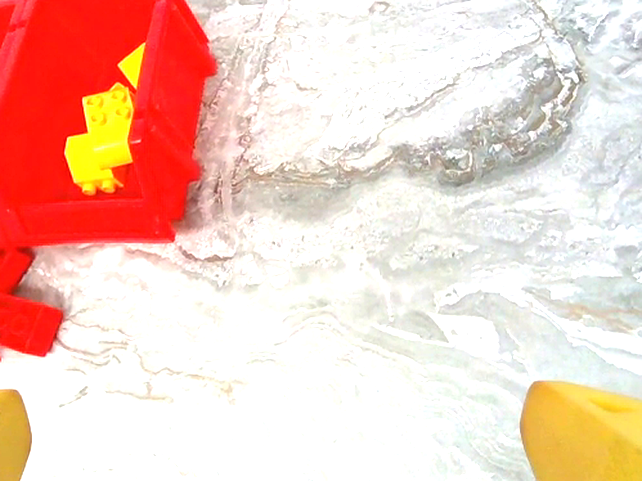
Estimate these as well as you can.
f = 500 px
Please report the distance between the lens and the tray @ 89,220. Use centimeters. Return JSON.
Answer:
{"answer_cm": 31.0}
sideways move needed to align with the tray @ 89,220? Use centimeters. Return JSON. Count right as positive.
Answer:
{"right_cm": -11.2}
